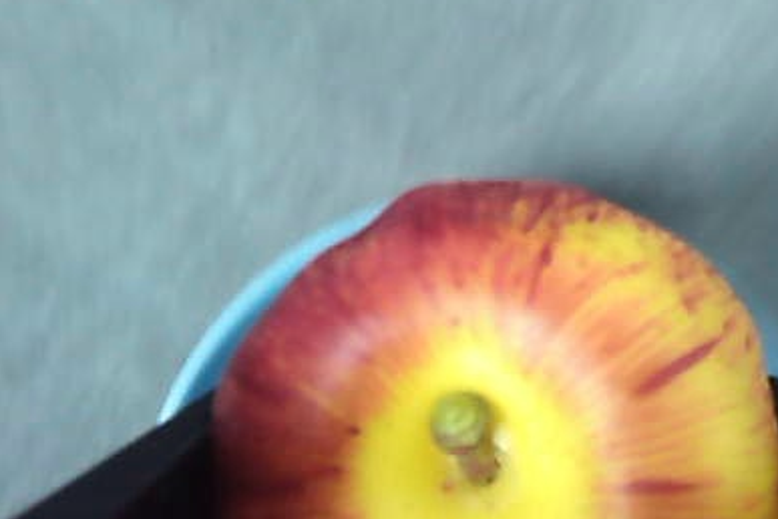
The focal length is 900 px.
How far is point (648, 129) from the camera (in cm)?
22.1
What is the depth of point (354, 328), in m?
0.10
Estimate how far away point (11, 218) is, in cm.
22.7
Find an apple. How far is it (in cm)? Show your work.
Position in the image: (499, 449)
Opposite edges: (214, 430), (776, 430)
Size in the image = 776 − 214 = 562 px
Real size ≈ 6.3 cm
Distance = focal length × real size / size in the image = 900 × 6.3 / 562 = 10.1 cm
